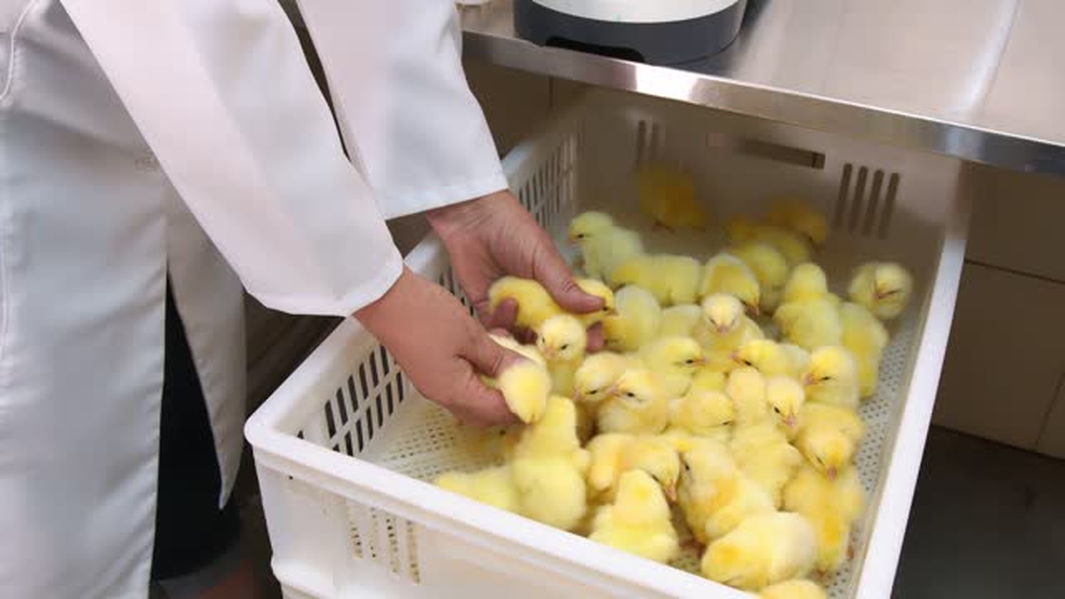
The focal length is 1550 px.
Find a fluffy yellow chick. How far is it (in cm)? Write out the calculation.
Pixel: (551, 468)
Edge pixels: (551, 524), (553, 396)
Size in pixels = √((553 − 551)² + (524 − 396)²) = 128 px
Physical size ≈ 9.5 cm
Distance from the camera = focal length × physical size / size in pixels = 1550 × 9.5 / 128 = 115.0 cm
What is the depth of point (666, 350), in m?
1.261
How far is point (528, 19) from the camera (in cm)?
122.9
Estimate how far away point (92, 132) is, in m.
1.084
